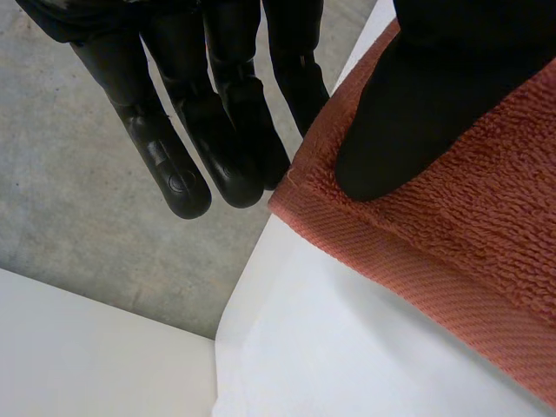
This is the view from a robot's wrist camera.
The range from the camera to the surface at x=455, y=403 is 5.5 in.
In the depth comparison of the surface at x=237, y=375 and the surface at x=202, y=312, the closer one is the surface at x=237, y=375.
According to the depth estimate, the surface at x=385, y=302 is 8.0 in from the camera.
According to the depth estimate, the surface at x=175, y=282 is 21.5 in from the camera.
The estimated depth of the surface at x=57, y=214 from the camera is 19.3 in.
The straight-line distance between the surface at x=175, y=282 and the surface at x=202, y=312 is 2.7 in.
